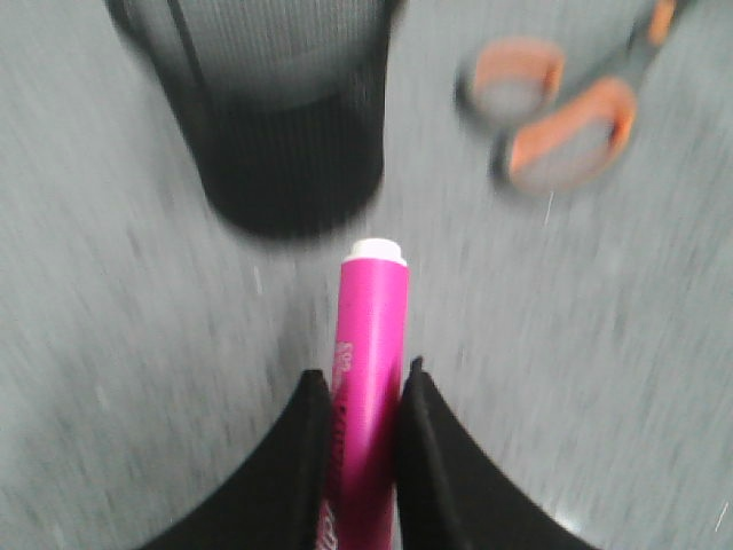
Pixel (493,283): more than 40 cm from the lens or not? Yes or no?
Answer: No.
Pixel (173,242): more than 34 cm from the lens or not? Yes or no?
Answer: No.
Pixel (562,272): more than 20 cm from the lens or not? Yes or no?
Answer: Yes.
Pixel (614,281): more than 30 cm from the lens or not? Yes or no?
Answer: No.
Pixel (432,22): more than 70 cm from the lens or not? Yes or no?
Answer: No.
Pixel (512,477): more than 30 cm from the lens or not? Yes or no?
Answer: No.
